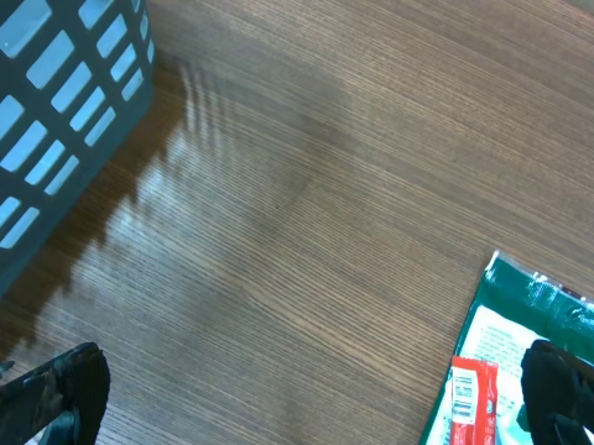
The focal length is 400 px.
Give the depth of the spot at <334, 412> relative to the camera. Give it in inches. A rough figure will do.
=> 10 inches
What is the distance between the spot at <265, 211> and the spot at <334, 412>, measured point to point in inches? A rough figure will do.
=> 6 inches
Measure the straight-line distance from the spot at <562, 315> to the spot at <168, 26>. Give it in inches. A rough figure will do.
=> 15 inches
